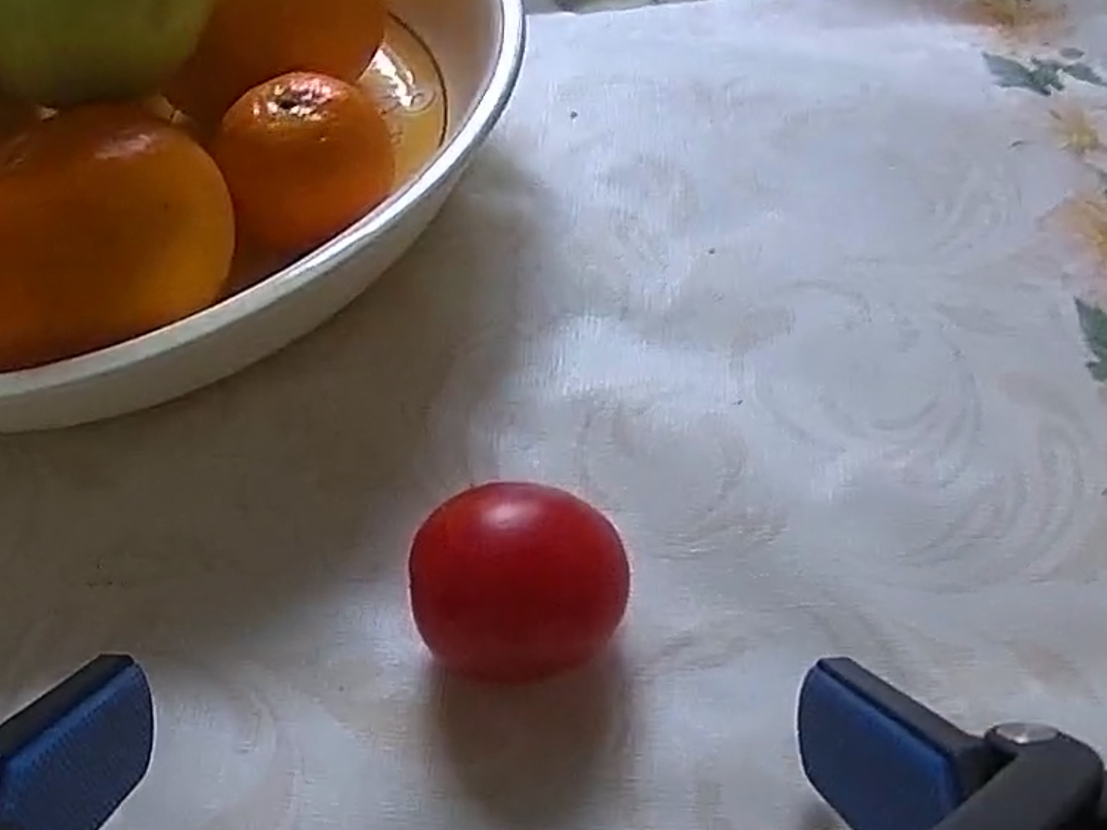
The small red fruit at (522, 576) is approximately 3 cm in width.
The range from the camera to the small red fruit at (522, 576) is 15 cm.
